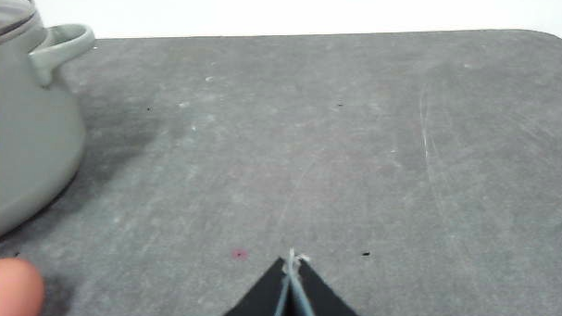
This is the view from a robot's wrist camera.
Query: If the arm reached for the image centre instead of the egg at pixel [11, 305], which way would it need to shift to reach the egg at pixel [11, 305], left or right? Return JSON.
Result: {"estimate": "left"}
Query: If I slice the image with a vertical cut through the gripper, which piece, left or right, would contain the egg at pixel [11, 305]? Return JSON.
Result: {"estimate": "left"}
